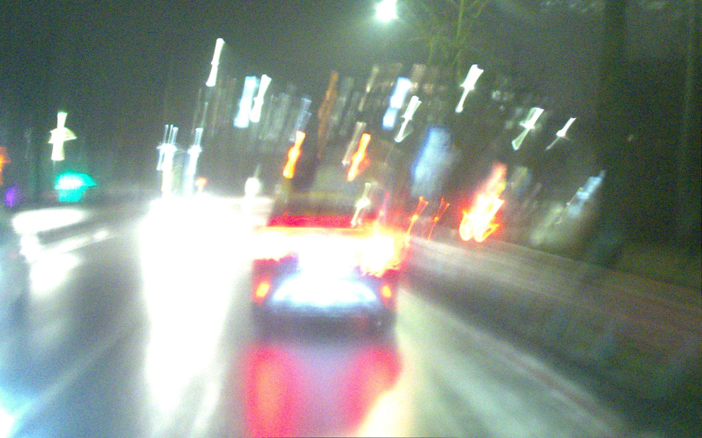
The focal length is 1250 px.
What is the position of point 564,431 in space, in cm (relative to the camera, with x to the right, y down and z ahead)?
(145, 145, 843)

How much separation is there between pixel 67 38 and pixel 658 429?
32738 millimetres

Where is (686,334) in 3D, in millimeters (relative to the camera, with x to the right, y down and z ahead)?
(2382, 840, 8840)

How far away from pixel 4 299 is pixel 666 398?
7415 mm

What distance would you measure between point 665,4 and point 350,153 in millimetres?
20740

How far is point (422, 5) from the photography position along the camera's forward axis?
26.7 m

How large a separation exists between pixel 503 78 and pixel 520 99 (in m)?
0.65

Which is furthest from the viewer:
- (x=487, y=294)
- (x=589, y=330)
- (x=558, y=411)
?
(x=487, y=294)

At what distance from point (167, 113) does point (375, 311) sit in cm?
5134

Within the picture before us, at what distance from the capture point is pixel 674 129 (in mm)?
34076

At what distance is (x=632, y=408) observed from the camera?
9175 mm

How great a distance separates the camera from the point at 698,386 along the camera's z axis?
1037cm

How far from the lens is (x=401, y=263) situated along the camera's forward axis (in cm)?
1367

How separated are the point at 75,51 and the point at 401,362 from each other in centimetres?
2803

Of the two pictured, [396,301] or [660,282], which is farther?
[660,282]

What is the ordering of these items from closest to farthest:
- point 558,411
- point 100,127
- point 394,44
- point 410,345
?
point 558,411, point 410,345, point 394,44, point 100,127

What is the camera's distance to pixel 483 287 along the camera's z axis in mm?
21896

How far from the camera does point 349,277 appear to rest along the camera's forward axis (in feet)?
44.5

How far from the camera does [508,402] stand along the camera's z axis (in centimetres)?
974

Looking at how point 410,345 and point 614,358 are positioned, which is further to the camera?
point 410,345

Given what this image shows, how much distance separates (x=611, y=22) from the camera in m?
14.9

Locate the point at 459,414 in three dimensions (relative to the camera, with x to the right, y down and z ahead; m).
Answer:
(0.80, 1.44, 9.09)

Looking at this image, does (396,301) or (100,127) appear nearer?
(396,301)
